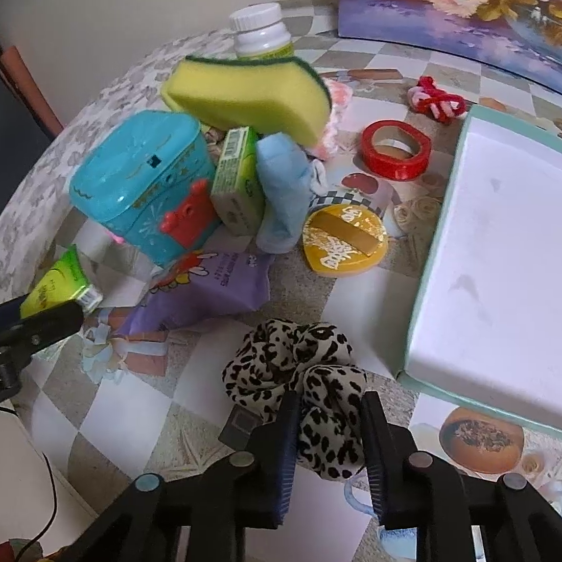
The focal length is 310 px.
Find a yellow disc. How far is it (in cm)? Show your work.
Position in the image: (333, 258)
Edges: (304, 249), (385, 229)
Span in the image = sqrt((385 - 304)^2 + (249 - 229)^2) = 83 px
Physical span ≈ 4.9 cm
Depth = focal length * physical span / span in the image = 310 * 4.9 / 83 = 18.3 cm
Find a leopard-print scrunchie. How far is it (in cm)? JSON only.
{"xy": [282, 357], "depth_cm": 14.2}
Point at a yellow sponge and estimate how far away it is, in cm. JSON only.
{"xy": [268, 96], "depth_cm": 13.0}
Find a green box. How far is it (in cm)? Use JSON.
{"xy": [237, 195], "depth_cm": 16.6}
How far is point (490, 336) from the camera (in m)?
0.16
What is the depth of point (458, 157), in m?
0.18
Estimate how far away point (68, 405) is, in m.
0.17
